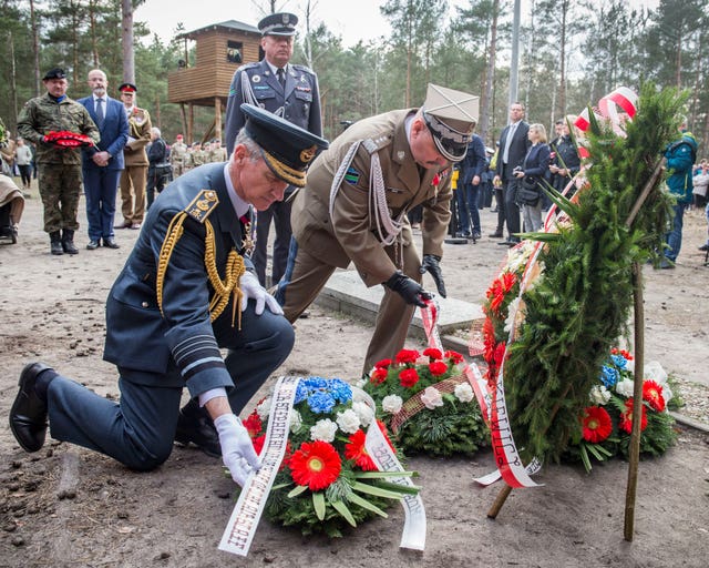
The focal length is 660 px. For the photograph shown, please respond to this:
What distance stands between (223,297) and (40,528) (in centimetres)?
106

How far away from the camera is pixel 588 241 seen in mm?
2289

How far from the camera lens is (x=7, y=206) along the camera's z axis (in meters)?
8.67

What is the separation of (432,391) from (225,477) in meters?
1.07

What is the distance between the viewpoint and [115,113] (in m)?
8.62

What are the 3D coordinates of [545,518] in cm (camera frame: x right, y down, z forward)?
(75, 92, 257)

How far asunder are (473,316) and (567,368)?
268 cm

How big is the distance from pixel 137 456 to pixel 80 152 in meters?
6.59

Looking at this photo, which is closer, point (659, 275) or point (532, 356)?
point (532, 356)

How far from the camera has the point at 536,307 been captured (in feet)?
7.91

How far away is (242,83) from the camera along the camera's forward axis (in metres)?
5.26

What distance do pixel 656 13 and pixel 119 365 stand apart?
36518 mm

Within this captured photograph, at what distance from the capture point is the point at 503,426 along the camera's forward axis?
8.05ft

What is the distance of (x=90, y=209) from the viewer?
8469 millimetres

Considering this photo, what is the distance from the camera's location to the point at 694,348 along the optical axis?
4.94 metres

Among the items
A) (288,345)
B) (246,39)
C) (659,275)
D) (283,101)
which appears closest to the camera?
(288,345)

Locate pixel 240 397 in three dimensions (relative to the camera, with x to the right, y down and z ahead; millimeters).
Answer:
(-524, 524, 3031)

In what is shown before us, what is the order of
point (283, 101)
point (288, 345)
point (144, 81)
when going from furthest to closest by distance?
point (144, 81), point (283, 101), point (288, 345)

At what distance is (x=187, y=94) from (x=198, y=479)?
2881 centimetres

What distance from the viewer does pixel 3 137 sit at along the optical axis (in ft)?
30.2

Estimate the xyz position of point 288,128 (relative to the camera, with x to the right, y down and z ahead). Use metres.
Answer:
(-0.24, -0.56, 2.38)

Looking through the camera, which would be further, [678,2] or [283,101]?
[678,2]

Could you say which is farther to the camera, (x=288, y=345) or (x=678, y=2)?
(x=678, y=2)
